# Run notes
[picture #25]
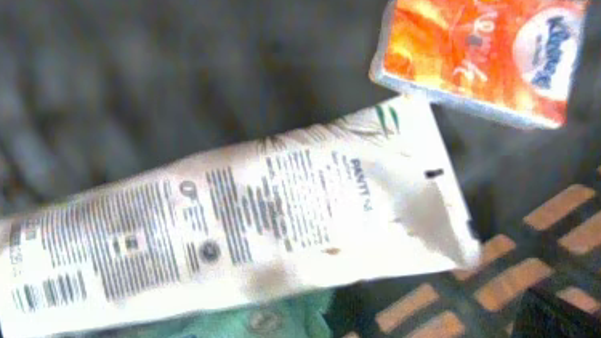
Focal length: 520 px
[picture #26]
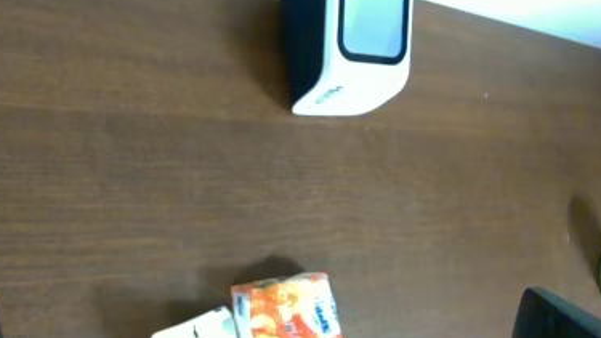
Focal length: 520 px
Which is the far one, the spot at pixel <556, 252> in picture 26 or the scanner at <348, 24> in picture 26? spot at pixel <556, 252> in picture 26
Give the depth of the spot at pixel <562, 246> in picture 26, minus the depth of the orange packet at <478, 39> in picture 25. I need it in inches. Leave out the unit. 16.3
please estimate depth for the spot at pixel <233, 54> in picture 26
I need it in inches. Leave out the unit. 15.7
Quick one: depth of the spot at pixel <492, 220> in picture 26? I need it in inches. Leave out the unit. 21.6
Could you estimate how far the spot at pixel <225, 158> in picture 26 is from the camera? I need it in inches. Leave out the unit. 14.8
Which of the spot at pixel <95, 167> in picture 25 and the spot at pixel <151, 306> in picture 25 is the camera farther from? spot at pixel <95, 167> in picture 25
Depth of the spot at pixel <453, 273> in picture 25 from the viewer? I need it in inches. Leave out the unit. 8.6
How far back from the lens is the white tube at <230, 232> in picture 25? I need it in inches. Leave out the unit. 7.6
